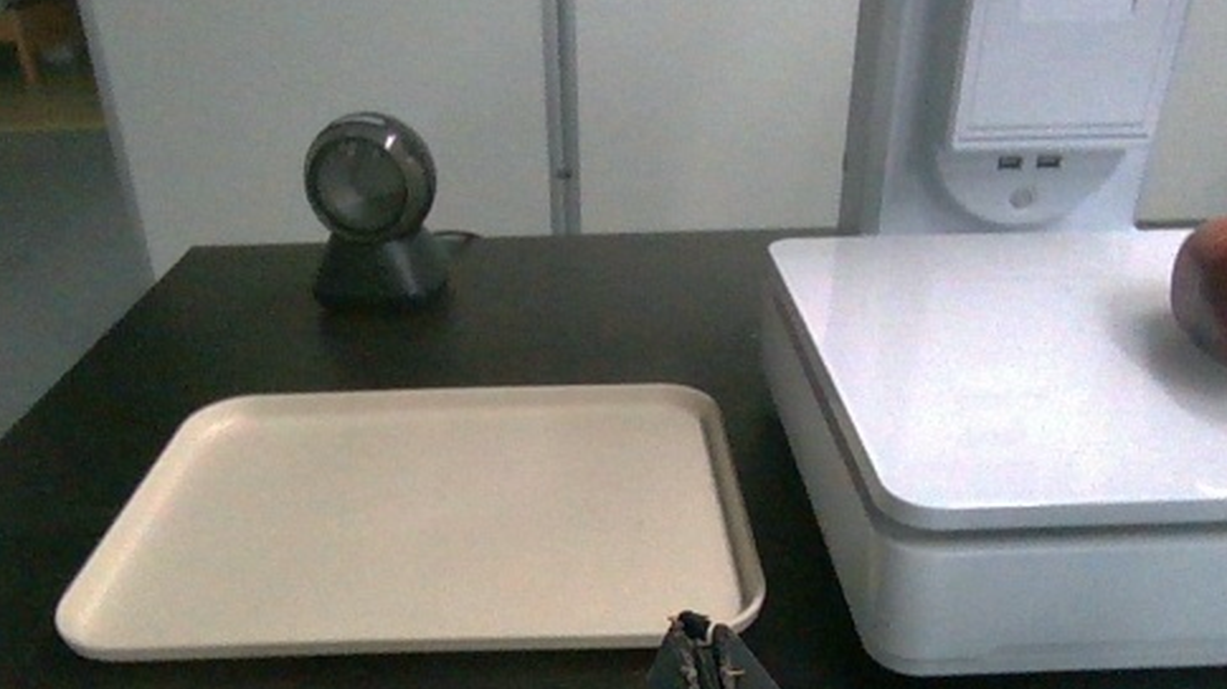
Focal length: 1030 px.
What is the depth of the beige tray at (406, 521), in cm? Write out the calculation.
Actual span ≈ 30.4 cm
Endpoints: (110, 530), (743, 512)
Span in the image = √((743 - 110)² + (530 - 512)²) = 633 px
Depth = focal length × actual span / span in the image = 1030 × 30.4 / 633 = 49.5 cm
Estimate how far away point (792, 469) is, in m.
0.53
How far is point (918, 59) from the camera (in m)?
0.61
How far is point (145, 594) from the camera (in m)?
0.46
